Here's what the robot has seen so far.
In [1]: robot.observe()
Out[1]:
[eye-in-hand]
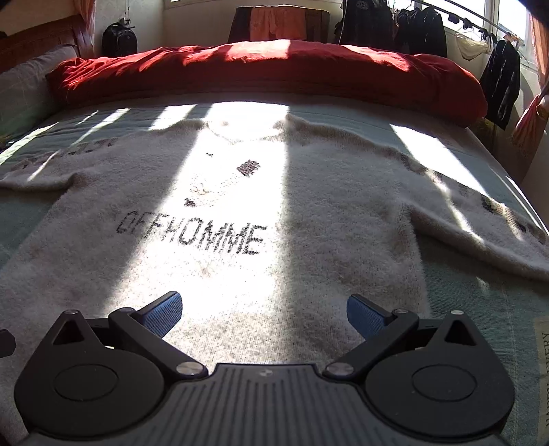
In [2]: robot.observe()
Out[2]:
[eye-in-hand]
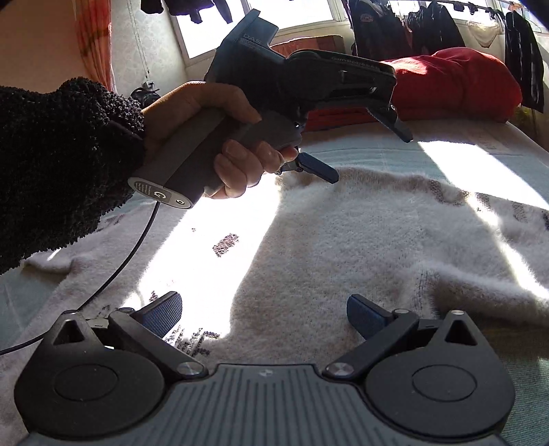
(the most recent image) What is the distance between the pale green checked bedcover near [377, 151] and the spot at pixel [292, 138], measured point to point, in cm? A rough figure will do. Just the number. 27
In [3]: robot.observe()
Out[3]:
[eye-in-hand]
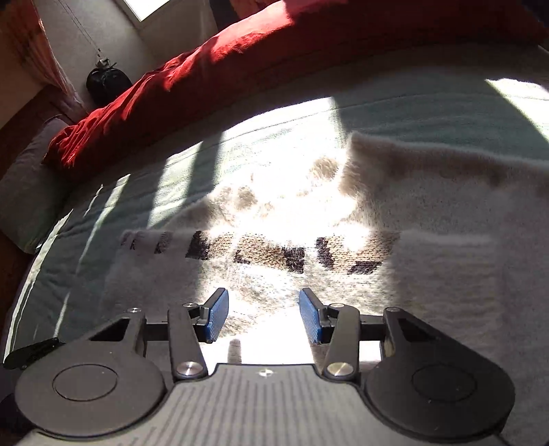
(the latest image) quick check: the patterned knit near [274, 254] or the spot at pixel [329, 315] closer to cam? spot at pixel [329, 315]
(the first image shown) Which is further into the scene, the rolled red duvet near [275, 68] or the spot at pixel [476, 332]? rolled red duvet near [275, 68]
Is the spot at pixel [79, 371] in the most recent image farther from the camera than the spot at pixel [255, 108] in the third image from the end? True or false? false
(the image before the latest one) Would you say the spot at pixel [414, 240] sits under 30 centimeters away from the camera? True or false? true
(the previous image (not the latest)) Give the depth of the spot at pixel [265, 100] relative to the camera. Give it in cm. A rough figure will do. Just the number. 17
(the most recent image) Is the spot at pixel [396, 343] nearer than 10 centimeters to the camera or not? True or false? true
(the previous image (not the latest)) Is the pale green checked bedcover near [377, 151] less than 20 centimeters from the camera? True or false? false
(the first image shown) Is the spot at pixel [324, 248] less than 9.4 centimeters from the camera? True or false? false
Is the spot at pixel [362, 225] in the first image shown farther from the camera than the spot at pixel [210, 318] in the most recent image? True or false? true
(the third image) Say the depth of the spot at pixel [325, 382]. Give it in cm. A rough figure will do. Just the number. 5
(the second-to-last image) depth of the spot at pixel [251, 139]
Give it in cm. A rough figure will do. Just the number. 17
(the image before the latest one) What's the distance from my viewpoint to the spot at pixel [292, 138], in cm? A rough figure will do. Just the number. 20
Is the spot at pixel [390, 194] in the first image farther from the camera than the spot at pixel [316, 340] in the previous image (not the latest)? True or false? true
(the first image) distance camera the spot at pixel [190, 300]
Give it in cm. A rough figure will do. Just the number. 18
